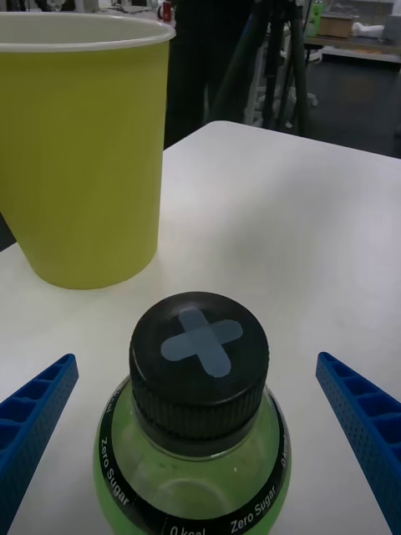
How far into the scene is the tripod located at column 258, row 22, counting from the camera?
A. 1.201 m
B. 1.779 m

A.

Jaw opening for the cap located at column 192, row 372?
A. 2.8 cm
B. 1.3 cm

A.

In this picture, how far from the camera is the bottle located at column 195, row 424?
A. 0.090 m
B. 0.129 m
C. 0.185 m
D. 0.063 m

D.

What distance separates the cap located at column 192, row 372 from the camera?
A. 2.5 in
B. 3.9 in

A.

